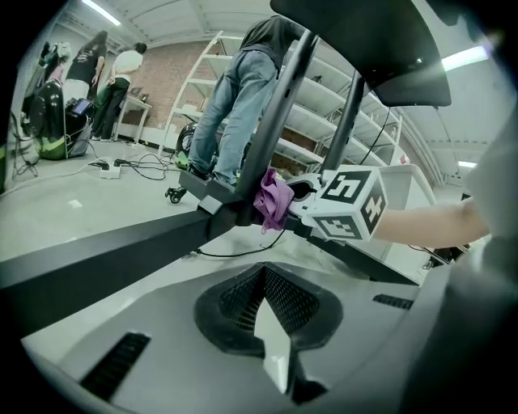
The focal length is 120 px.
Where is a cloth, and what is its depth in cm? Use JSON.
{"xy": [275, 198], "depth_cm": 20.4}
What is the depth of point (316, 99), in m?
1.27
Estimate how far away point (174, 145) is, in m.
1.25
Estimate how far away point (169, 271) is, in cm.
16.7
